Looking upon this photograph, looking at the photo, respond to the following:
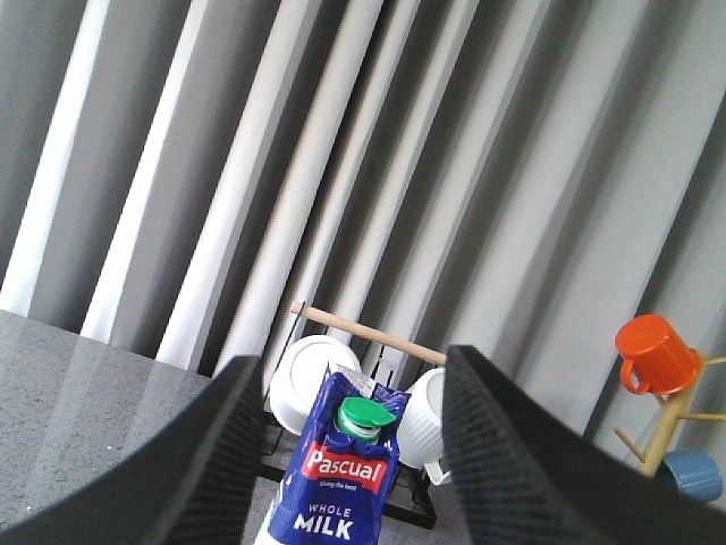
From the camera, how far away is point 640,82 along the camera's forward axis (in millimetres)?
771

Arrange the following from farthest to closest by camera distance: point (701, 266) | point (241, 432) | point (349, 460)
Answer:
point (701, 266) → point (349, 460) → point (241, 432)

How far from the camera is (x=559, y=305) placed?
824 mm

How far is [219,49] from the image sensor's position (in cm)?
76.7

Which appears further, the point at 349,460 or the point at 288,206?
the point at 288,206

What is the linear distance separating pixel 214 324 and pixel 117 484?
0.771 meters

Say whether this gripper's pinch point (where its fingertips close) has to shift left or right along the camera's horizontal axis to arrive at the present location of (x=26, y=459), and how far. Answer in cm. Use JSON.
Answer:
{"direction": "left", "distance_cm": 29.4}

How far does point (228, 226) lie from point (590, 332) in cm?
53.9

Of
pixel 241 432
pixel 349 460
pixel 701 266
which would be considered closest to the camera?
pixel 241 432

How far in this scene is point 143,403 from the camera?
65.9cm

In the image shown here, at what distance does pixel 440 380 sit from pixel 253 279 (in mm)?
323

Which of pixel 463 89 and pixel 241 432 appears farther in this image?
pixel 463 89

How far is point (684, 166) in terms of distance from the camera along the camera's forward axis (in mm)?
741

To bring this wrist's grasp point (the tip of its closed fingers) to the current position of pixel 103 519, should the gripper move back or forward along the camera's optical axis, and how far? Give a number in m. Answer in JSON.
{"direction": "back", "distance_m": 0.055}

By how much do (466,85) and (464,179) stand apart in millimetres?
130

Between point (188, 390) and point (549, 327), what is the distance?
1.696 ft

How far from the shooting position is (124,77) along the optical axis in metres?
0.761

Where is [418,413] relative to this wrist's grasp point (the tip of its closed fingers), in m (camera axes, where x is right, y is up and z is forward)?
(0.059, -0.142, 0.483)

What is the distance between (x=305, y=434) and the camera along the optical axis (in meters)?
0.368

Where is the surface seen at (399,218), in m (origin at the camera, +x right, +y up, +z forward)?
(0.054, 0.046, 0.815)

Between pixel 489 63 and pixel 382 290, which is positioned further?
pixel 382 290

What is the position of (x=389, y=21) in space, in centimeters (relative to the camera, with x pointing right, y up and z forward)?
(3.6, 30.7, 75.6)

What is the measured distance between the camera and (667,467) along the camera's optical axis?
71.6cm

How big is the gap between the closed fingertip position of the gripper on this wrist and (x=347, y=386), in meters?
0.269

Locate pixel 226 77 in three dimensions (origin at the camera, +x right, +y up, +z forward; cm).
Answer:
(-19.1, 24.0, 78.6)

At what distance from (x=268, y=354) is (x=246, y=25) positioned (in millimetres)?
466

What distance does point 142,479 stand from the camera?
0.071 m
